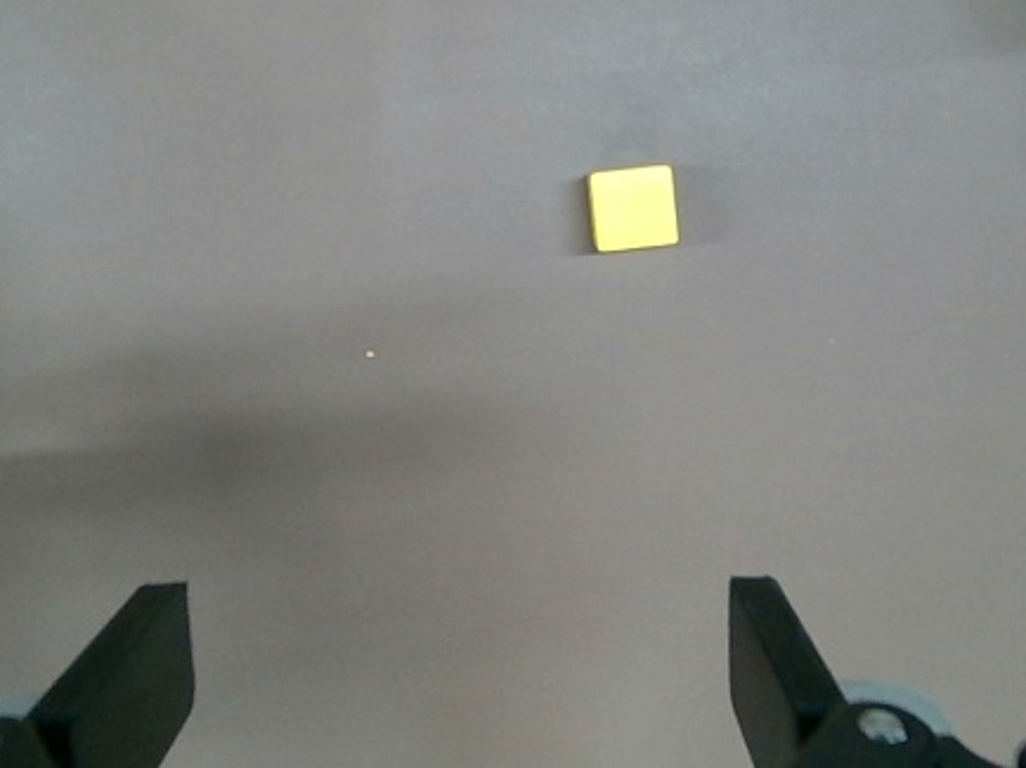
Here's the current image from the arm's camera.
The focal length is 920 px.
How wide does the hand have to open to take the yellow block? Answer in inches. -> About 2 inches across.
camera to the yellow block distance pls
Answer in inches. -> The camera is 23 inches from the yellow block.
